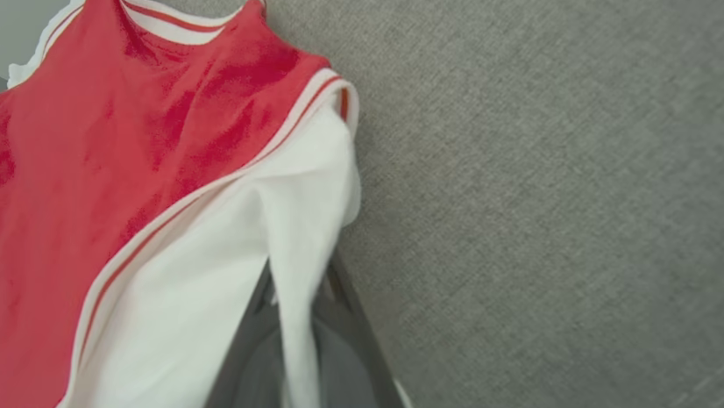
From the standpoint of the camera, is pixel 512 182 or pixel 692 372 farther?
pixel 512 182

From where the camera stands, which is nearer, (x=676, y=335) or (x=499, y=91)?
(x=676, y=335)

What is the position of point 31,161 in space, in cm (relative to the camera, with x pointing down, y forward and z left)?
(-2.7, 23.3, 20.1)

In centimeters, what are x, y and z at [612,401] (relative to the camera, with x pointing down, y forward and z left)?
(4.4, 10.5, -5.5)

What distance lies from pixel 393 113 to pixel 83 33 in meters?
0.22

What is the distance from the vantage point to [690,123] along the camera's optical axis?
0.355ft

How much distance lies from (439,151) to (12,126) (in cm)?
29.2

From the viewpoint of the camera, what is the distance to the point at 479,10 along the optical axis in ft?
0.46

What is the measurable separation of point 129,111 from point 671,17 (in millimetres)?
195

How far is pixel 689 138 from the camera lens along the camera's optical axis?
0.353 ft

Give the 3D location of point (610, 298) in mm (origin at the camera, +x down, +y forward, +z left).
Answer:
(22, 108, -56)

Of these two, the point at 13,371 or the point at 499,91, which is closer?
the point at 499,91

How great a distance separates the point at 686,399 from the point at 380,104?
4.25 inches

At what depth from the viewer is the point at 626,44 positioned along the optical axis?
0.12 meters

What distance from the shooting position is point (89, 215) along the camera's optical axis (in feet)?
0.60

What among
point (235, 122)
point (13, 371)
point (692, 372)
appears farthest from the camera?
point (13, 371)

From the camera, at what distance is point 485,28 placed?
13.9cm

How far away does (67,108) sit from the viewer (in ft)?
0.73

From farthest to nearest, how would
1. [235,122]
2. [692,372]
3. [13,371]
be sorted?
[13,371] > [235,122] > [692,372]

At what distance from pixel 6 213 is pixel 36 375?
0.12 m

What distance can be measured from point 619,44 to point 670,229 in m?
0.05

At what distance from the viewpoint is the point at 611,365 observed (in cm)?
10.6

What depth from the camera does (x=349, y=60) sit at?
15.9 centimetres
